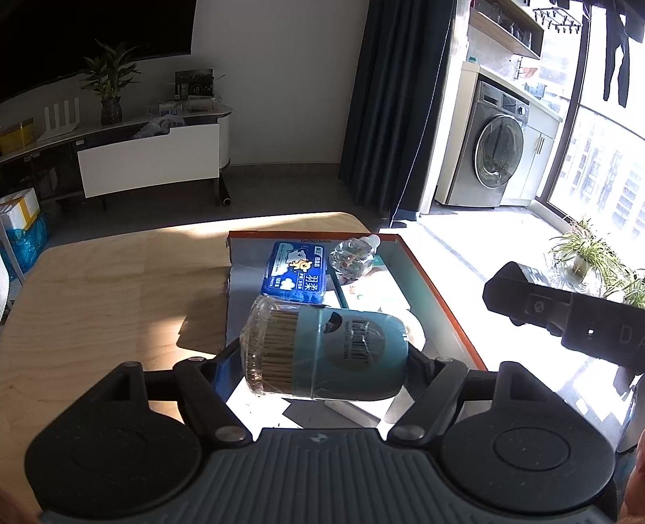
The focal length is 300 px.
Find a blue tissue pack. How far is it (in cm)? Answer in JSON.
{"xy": [296, 270], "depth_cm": 28.1}
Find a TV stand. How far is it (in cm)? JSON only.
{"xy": [149, 157], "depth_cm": 91.7}
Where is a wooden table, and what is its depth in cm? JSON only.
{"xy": [113, 290], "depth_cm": 30.2}
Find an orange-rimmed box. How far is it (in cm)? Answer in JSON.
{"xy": [419, 290], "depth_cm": 33.3}
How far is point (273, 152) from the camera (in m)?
1.528
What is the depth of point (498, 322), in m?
0.923
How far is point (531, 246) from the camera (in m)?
1.470
